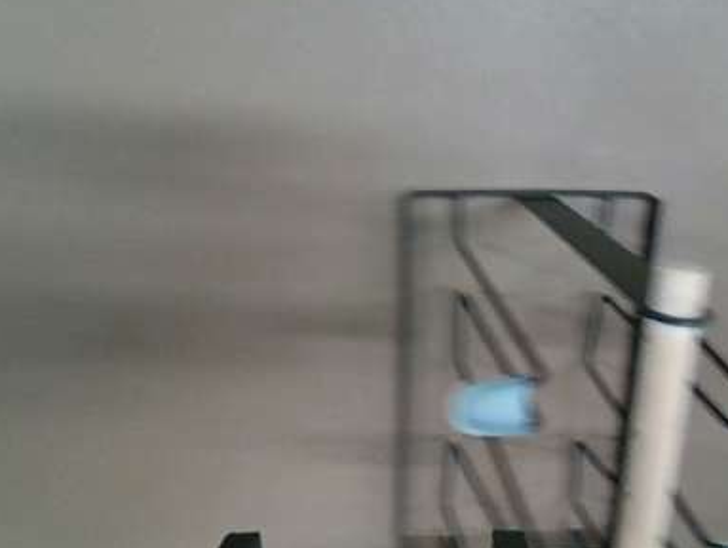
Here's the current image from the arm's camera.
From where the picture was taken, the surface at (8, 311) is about 0.386 m away.
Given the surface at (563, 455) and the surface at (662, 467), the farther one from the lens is the surface at (563, 455).
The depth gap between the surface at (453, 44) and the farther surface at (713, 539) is 0.091 m.
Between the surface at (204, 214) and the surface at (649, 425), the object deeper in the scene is the surface at (204, 214).
